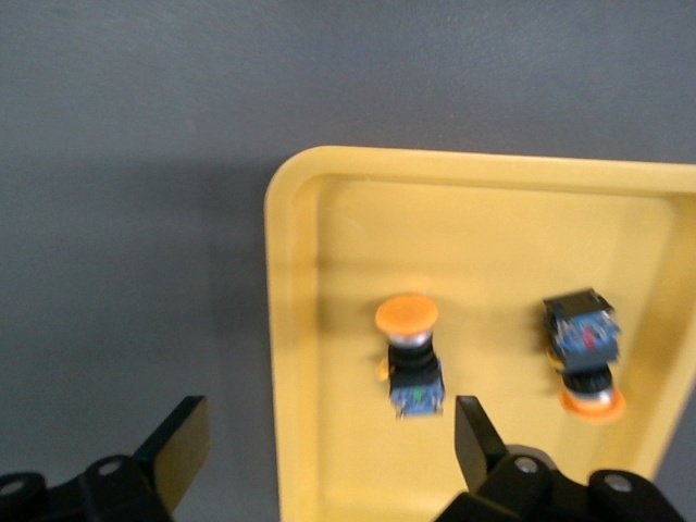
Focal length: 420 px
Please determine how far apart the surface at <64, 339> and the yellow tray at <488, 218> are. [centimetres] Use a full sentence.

The yellow tray at <488, 218> lies at a distance from the surface at <64, 339> of about 32.0 cm.

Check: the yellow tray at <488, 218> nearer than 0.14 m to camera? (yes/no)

no

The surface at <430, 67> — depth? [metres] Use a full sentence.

The depth of the surface at <430, 67> is 0.228 m.

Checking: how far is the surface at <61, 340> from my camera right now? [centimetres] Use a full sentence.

The distance between the lens and the surface at <61, 340> is 31.8 cm.

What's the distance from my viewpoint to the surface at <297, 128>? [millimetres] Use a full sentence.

Seen from the camera, the surface at <297, 128> lies at a depth of 246 mm.

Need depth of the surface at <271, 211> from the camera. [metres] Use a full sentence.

The range from the camera to the surface at <271, 211> is 0.231 m.

